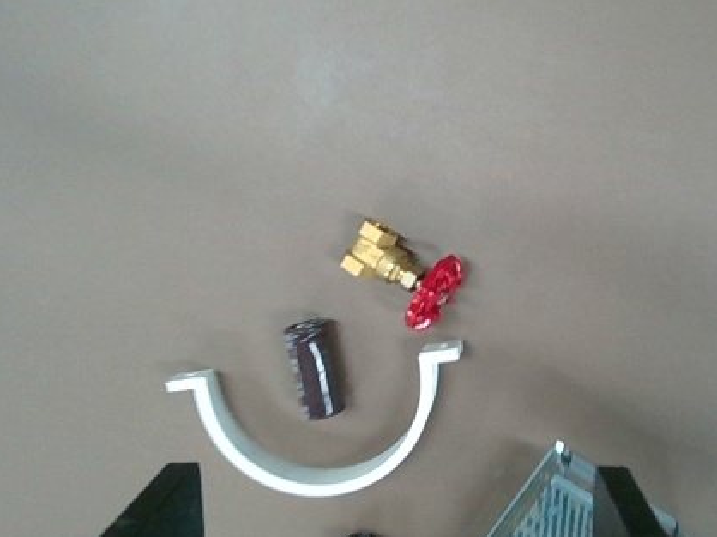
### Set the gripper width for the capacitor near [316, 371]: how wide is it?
I'd say 0.031 m.

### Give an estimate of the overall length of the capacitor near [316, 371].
0.065 m end to end.

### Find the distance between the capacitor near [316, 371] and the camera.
Its depth is about 0.430 m.

